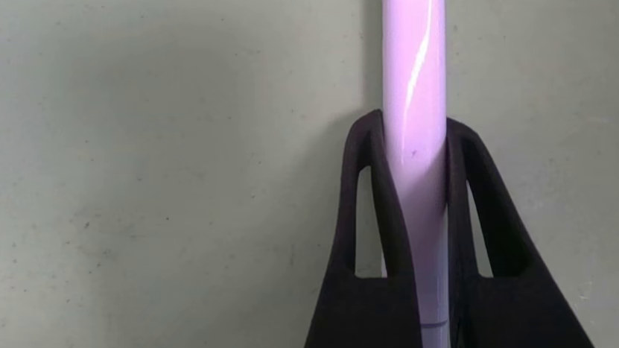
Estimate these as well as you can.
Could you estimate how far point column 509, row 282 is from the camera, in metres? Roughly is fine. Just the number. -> 0.08
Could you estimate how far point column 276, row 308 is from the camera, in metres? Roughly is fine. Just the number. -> 0.13
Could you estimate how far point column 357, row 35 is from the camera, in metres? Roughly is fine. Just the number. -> 0.13
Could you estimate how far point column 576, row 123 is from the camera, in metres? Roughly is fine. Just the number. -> 0.12
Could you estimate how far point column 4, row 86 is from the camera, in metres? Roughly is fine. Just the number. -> 0.14
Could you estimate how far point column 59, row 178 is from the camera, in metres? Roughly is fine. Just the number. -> 0.14
